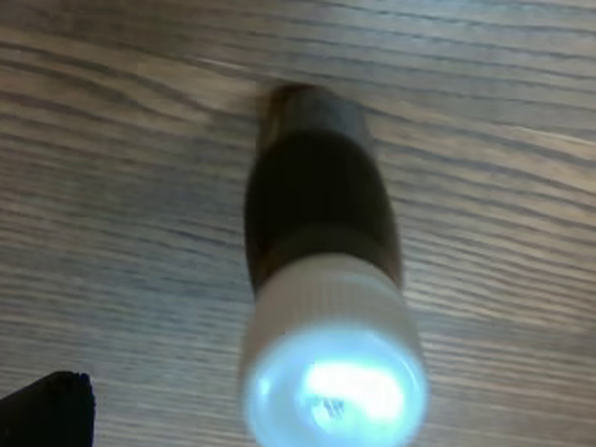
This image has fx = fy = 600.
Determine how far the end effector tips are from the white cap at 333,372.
0.5 in in a straight line.
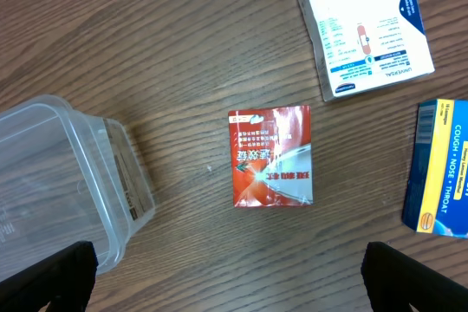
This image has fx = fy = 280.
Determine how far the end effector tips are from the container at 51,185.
11.3 in in a straight line.
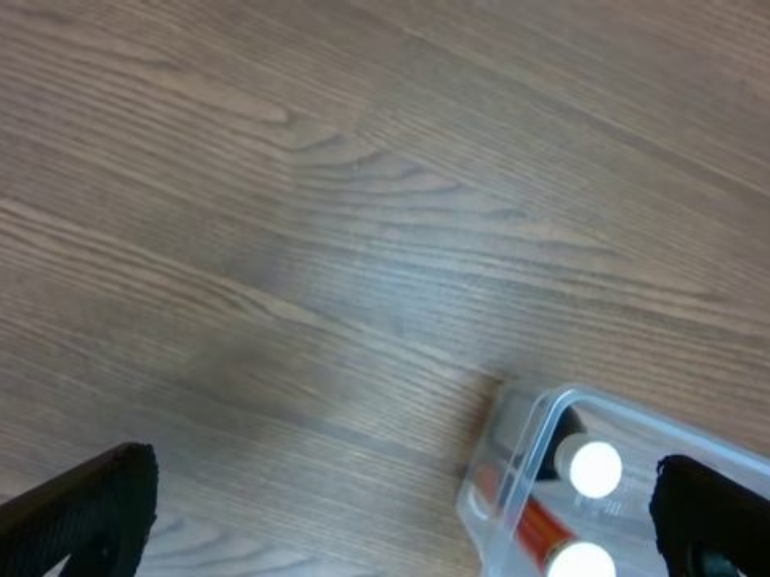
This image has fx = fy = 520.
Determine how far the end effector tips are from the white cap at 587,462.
8.4 in in a straight line.
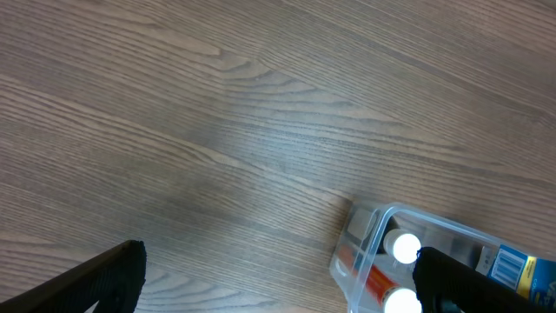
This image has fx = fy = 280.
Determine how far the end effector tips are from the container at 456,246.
16.7 in in a straight line.
